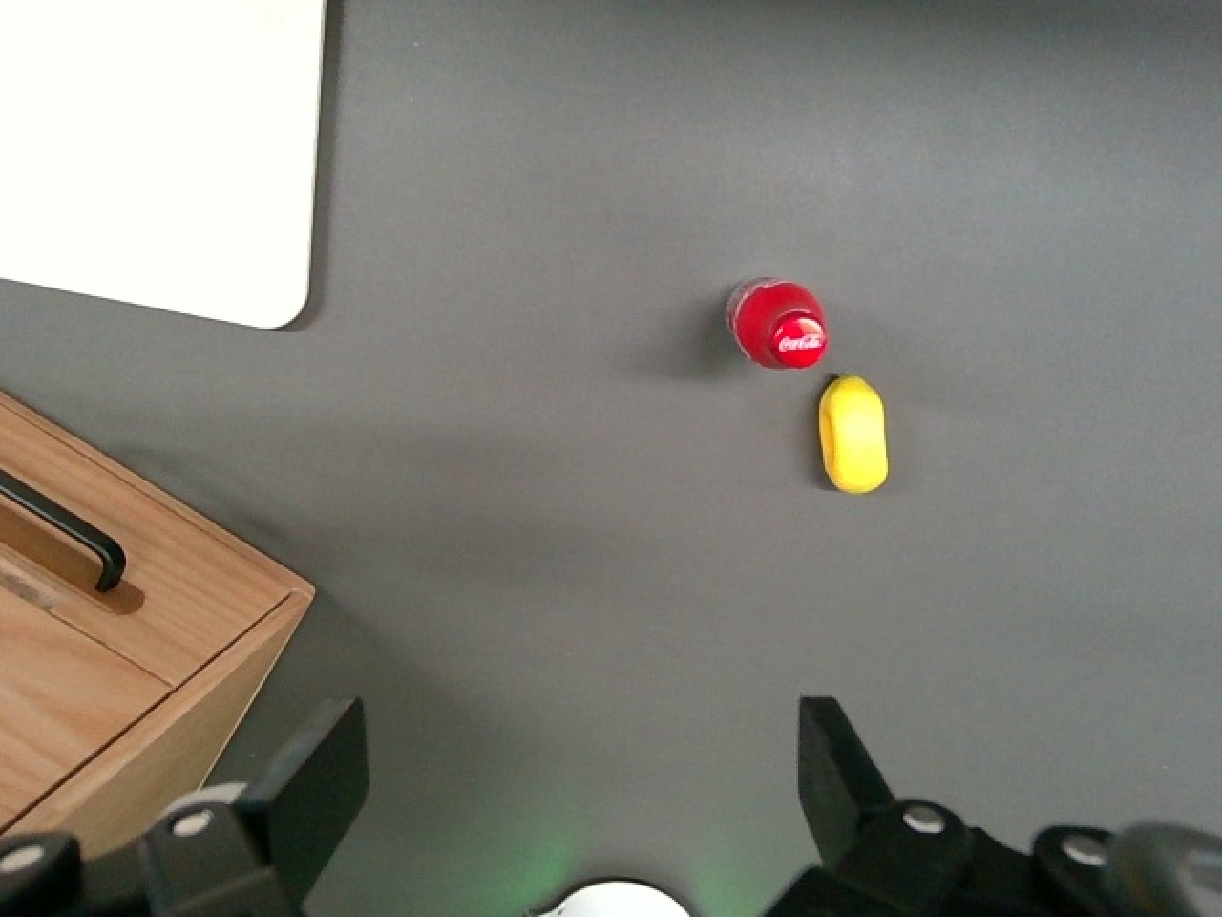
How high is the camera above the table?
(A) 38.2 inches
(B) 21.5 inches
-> (B) 21.5 inches
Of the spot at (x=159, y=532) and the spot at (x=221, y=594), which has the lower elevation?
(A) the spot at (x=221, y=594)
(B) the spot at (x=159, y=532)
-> (B) the spot at (x=159, y=532)
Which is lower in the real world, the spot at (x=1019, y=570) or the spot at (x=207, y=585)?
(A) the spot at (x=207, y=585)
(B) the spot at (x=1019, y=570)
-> (B) the spot at (x=1019, y=570)
